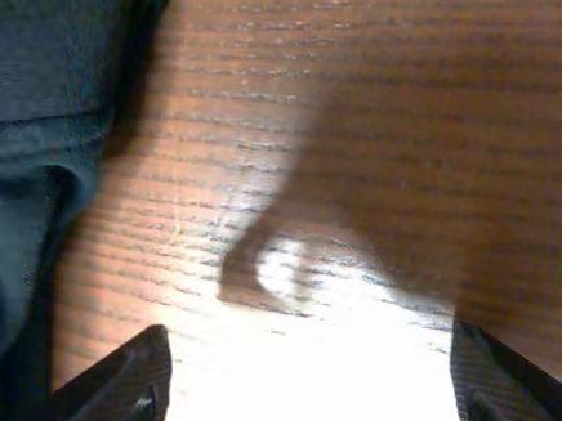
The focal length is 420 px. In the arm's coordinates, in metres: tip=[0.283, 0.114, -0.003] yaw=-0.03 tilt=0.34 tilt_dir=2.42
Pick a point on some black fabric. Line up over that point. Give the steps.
Black fabric: at (16, 40)
Where the gripper would land: (319, 335)
Error right in the picture ≈ -0.052 m
Error up in the picture ≈ 0.067 m
Picture right, in the arm's axes = (cos(yaw), sin(yaw)) = (cos(-0.03), sin(-0.03)) = (1.000, -0.030)
Picture up, in the arm's axes = (-sin(yaw), cos(yaw)) = (0.030, 1.000)
Move = error right × picture right + error up × picture up = -0.052 × (1.000, -0.030) + 0.067 × (0.030, 1.000) = (-0.050, 0.069) m
Target = tip + move = (0.283, 0.114) + (-0.050, 0.069) = (0.233, 0.183) m
Distance to move = √((-0.050)² + 0.069²) = 0.085 m
Lined up before the move (within 0.02 m)? 0.085 ≥ 0.02, so no
